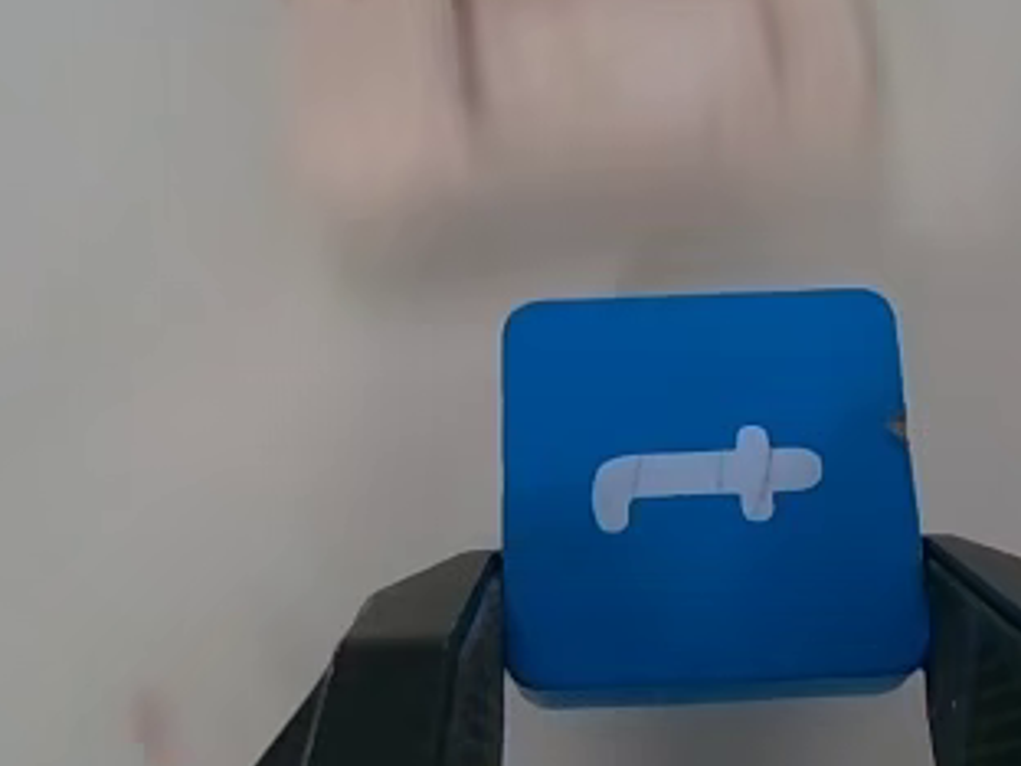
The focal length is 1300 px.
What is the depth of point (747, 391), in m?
0.10
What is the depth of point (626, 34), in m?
0.13
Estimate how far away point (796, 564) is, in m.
0.09
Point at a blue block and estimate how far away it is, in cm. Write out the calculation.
Location: (708, 479)
Opposite edges: (504, 506), (910, 489)
Span in pixels = sqrt((910 - 504)^2 + (506 - 489)^2) = 406 px
Real span ≈ 3.0 cm
Depth = focal length * real span / span in pixels = 1300 * 3.0 / 406 = 9.6 cm
